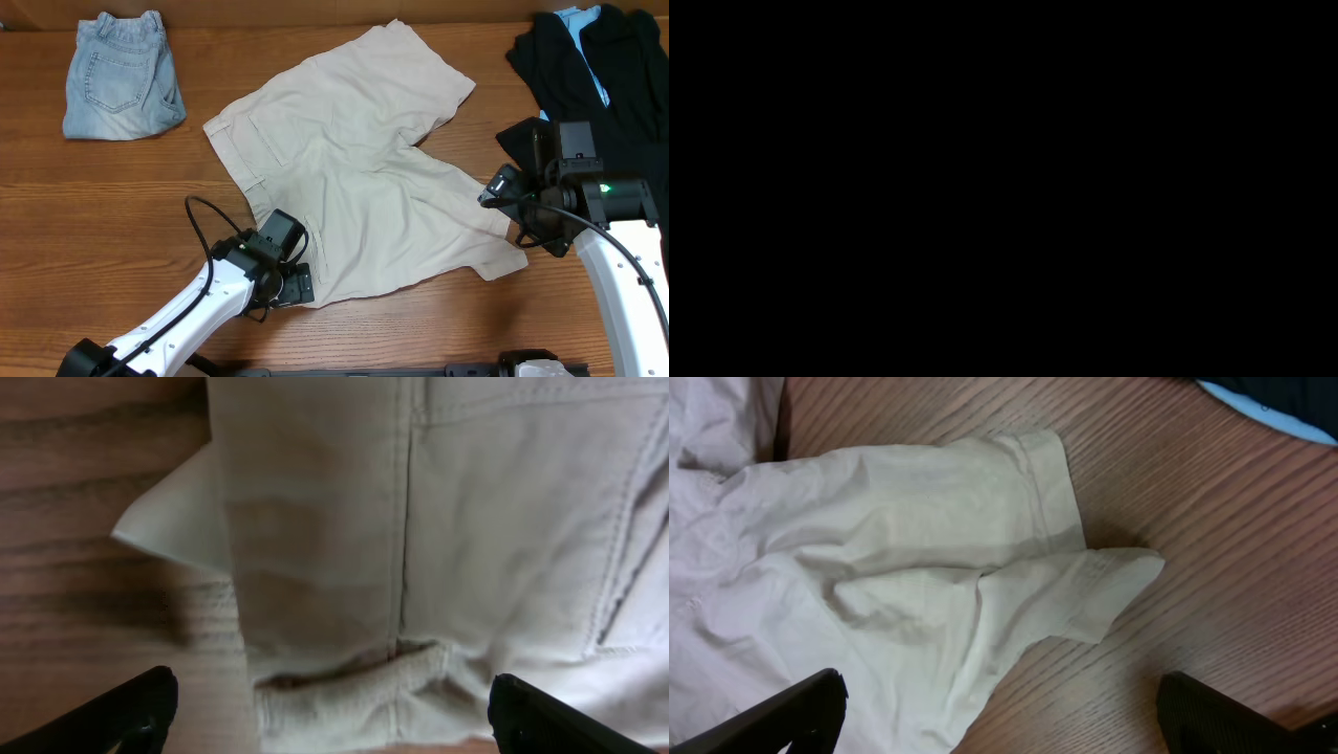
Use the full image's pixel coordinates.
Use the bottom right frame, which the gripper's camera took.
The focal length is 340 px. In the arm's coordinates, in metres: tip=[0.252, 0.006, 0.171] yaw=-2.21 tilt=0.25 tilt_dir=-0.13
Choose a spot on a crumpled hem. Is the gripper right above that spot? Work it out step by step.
Crumpled hem: pixel (1106, 586)
Where the gripper would land: (1030, 561)
Error right in the picture: about 0.061 m
Error up in the picture: about -0.018 m
Picture right, in the arm's axes = (cos(yaw), sin(yaw)) = (cos(-2.21), sin(-2.21)) = (-0.597, -0.803)
Picture up, in the arm's axes = (-sin(yaw), cos(yaw)) = (0.803, -0.597)
Move = error right * picture right + error up * picture up = 0.061 * (-0.597, -0.803) + (-0.018) * (0.803, -0.597) = (-0.051, -0.038) m
New position = tip + move = (0.252, 0.006) + (-0.051, -0.038) = (0.201, -0.032) m
Distance to move = sqrt((-0.051)^2 + (-0.038)^2) = 0.064 m
Lined up (within 0.02 m)? 0.064 >= 0.02, so no
